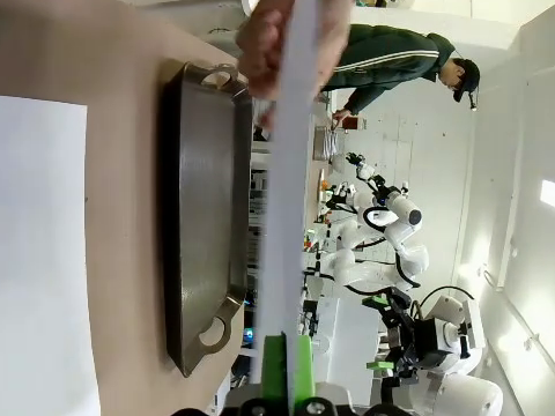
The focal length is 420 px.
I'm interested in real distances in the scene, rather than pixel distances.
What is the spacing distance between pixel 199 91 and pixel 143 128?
147 mm

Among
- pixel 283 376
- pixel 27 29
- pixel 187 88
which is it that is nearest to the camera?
pixel 283 376

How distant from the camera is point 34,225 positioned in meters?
0.27

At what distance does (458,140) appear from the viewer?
4587 mm

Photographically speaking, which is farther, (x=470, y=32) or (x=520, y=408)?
(x=470, y=32)

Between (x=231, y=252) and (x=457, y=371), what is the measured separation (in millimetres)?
456

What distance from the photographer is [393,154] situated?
15.677ft

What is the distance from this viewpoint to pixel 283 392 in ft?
0.35

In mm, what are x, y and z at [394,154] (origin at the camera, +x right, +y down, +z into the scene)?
(1382, -648, 4774)

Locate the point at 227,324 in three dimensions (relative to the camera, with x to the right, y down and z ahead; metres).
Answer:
(-0.084, 0.193, 0.670)

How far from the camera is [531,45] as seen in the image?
2.79 meters

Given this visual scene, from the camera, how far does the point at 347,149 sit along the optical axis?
4894 millimetres

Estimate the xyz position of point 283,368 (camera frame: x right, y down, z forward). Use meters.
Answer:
(0.002, 0.048, 0.118)

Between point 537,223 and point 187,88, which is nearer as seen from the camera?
point 187,88

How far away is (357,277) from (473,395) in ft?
5.39

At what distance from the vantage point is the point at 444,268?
184.78 inches

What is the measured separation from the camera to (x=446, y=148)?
4631 mm

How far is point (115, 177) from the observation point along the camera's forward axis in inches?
14.72

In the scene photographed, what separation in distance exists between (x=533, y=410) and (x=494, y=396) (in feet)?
7.93

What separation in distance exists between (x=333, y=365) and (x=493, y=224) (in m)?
2.41

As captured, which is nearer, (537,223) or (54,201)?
(54,201)

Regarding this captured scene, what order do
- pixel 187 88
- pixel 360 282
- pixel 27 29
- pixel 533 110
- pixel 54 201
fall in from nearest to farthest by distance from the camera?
pixel 27 29 < pixel 54 201 < pixel 187 88 < pixel 360 282 < pixel 533 110

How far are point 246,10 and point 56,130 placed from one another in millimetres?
620
